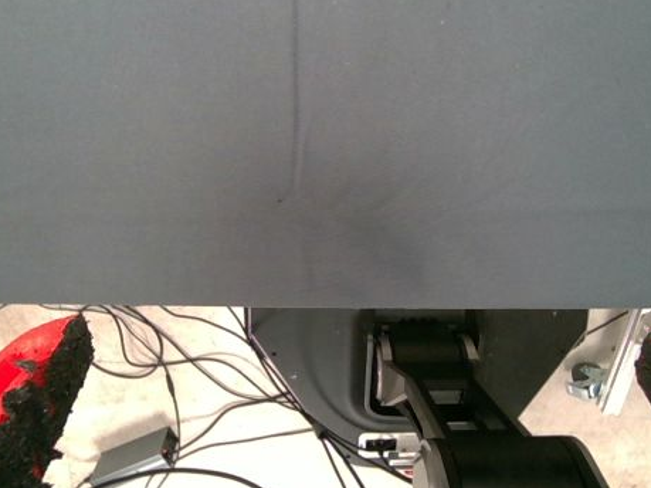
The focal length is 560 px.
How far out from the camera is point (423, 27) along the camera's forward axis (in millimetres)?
271

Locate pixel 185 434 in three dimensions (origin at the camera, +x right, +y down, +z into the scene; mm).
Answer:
(-326, 441, 1294)

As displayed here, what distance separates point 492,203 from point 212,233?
0.16 meters

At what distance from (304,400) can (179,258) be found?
87.7 centimetres

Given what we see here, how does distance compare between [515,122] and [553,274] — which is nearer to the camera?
[515,122]

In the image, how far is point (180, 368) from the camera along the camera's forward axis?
1229mm

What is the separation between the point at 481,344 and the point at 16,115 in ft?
2.43

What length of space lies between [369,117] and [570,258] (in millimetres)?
147

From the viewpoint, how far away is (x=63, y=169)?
0.967ft

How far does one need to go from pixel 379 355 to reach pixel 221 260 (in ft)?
2.21

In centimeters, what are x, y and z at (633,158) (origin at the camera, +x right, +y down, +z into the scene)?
(16.8, -4.7, 30.2)

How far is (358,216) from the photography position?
0.31 meters

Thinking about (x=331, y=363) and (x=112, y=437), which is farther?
(x=112, y=437)

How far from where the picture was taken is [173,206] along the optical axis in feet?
1.00

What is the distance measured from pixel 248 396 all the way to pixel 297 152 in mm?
1051

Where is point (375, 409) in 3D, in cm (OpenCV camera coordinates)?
(10.0, 33.3, 113.8)

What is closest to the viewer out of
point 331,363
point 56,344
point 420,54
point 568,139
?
point 56,344

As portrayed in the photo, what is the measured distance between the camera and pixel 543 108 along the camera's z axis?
28.9 cm

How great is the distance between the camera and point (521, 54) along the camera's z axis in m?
0.28

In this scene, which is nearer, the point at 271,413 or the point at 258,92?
the point at 258,92

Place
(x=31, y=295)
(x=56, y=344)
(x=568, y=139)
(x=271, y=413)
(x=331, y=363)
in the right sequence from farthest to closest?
(x=271, y=413)
(x=331, y=363)
(x=31, y=295)
(x=568, y=139)
(x=56, y=344)

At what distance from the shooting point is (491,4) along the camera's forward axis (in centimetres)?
26.7

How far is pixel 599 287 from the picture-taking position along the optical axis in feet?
1.10
